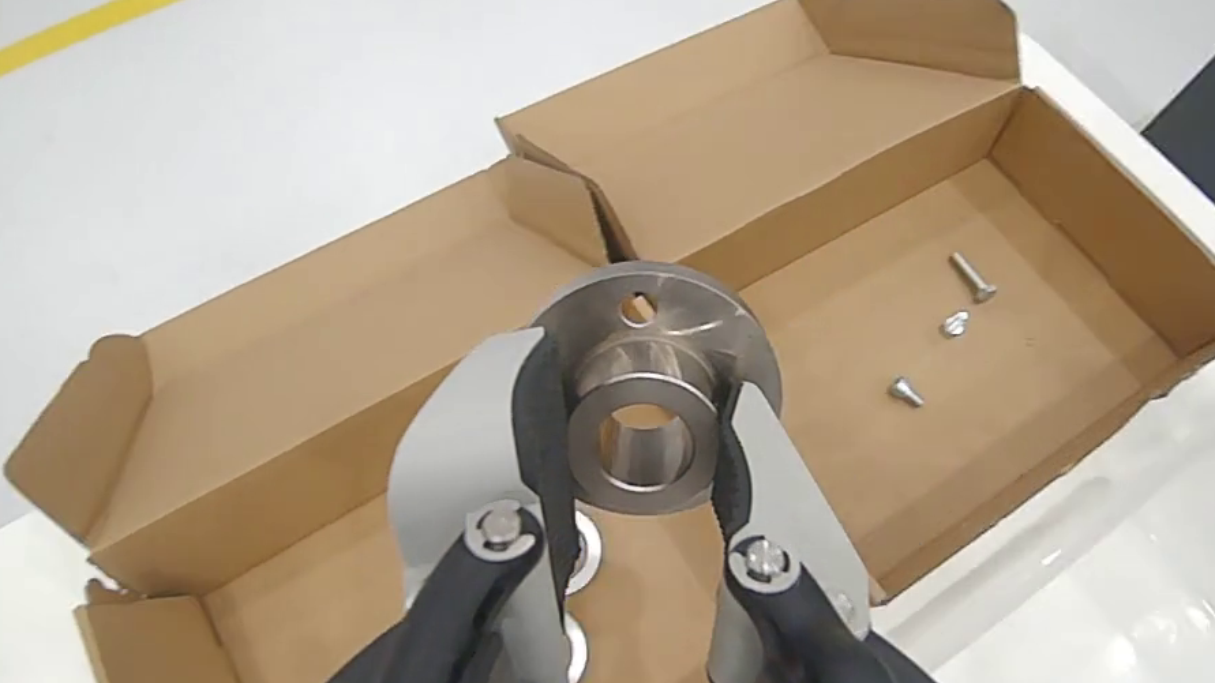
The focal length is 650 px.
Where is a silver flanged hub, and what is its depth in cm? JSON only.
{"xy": [653, 345], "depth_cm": 13.9}
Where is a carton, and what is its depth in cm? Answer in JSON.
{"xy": [824, 145], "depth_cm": 43.9}
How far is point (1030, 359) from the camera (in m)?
0.43
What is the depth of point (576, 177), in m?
0.38
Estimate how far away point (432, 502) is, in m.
0.10
